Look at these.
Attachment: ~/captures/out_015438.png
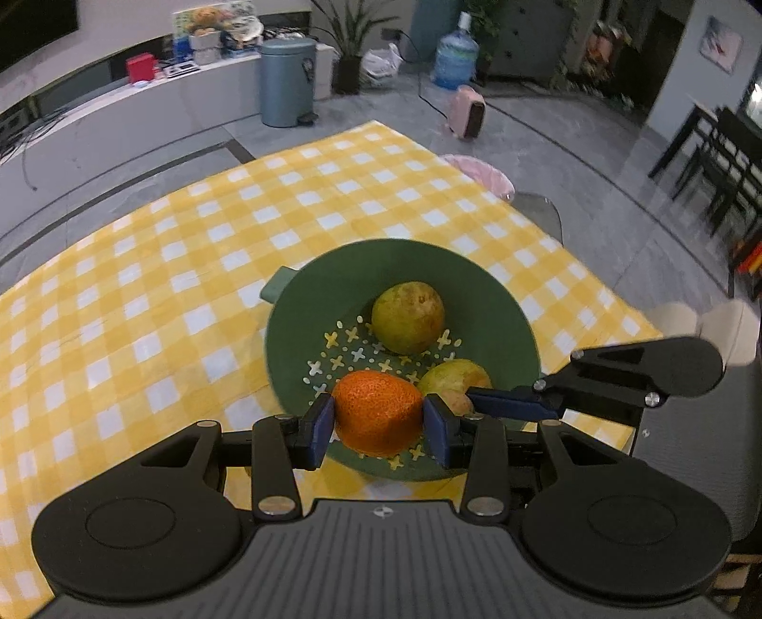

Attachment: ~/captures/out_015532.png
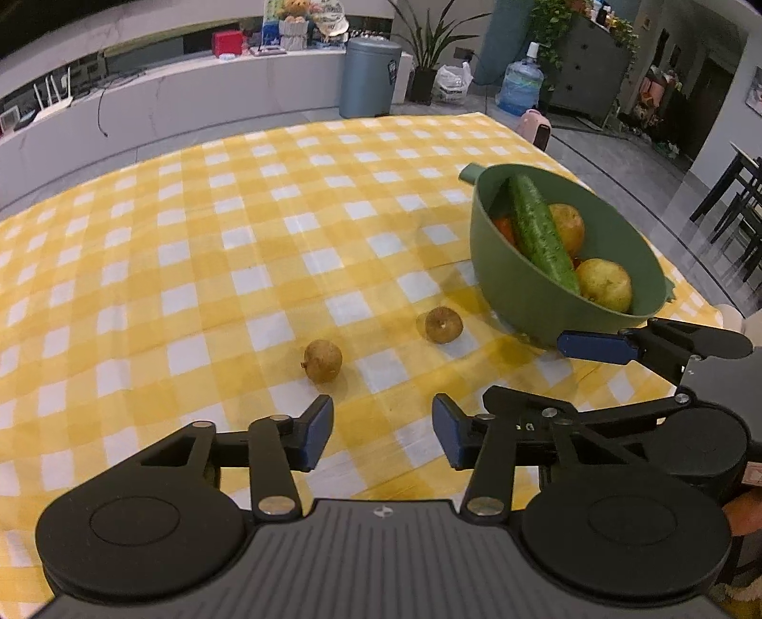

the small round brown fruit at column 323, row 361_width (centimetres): 2.5
